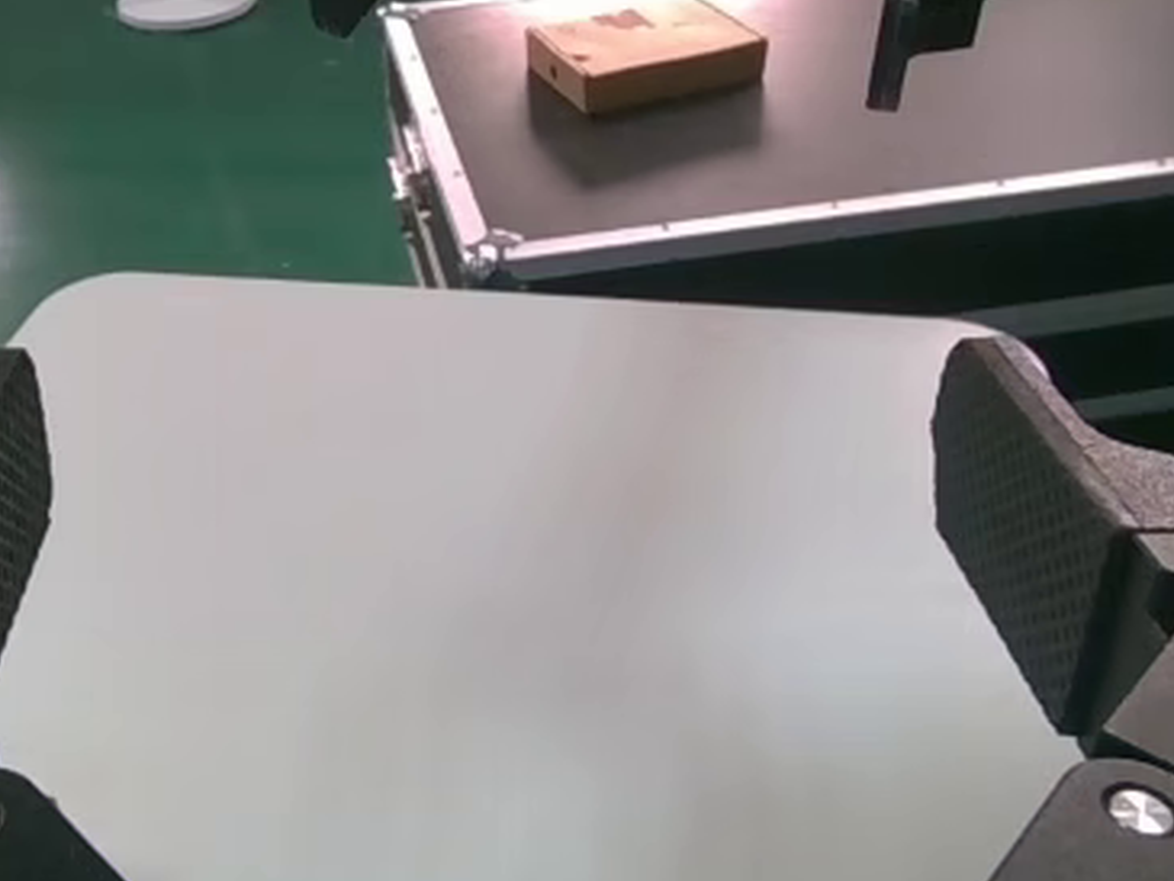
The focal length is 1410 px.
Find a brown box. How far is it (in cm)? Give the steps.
Pixel: (648, 56)
Endpoints: (540, 76), (758, 33)
Size in the image = √((758 - 540)² + (76 - 33)²) = 222 px
Real size ≈ 26.6 cm
Depth = focal length · real size / size in the image = 1410 · 26.6 / 222 = 168.9 cm
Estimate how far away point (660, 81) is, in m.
1.61
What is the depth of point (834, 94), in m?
1.61
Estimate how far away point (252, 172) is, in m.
2.81
